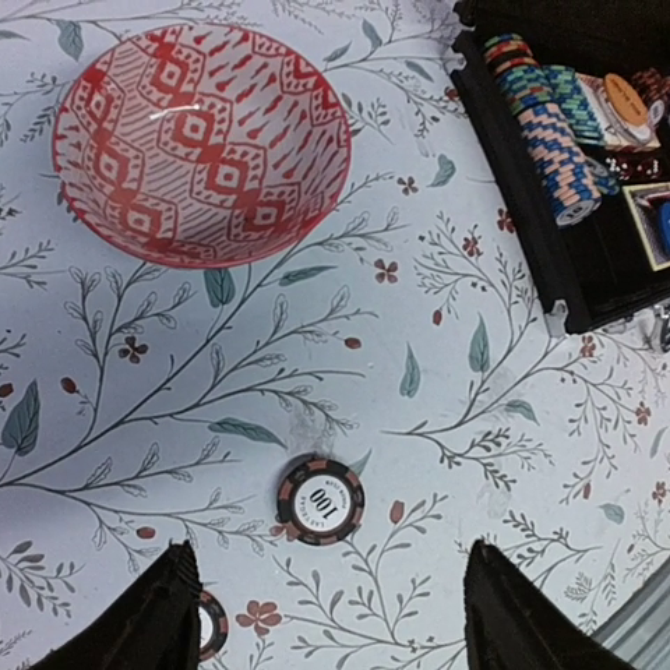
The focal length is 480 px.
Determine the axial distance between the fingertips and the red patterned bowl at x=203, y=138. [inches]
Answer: 6.6 in
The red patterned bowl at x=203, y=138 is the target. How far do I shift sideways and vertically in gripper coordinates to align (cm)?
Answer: 6.2 cm left, then 7.8 cm up
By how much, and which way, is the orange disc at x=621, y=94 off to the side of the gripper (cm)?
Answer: 22.6 cm right
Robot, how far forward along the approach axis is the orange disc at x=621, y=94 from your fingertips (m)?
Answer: 0.282 m
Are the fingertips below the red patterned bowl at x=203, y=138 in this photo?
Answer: yes
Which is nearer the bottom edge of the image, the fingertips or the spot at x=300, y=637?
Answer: the spot at x=300, y=637
